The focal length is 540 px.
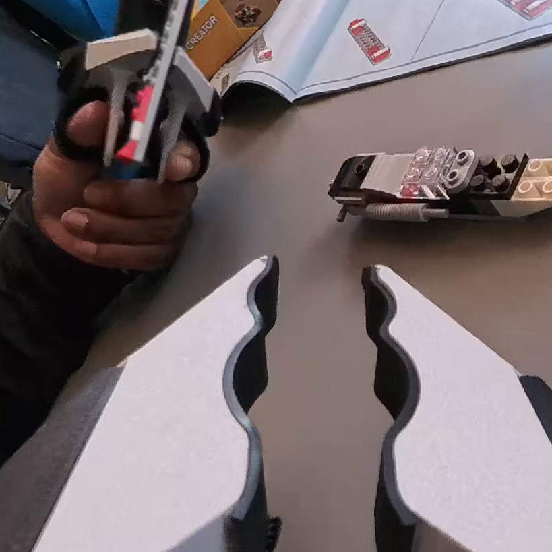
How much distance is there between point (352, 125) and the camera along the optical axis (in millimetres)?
296

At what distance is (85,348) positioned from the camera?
0.412m

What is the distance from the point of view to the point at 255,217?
32.3cm

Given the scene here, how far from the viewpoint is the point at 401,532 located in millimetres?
68

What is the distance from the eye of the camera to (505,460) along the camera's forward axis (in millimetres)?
75

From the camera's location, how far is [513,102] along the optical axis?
0.212 metres

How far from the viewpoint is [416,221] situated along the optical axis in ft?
0.714

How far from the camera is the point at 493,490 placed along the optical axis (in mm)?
70

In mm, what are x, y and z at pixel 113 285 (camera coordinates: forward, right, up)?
(382, -109, -8)

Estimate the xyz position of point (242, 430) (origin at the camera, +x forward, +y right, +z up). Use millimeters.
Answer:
(82, -5, -24)

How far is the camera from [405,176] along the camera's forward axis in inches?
8.15
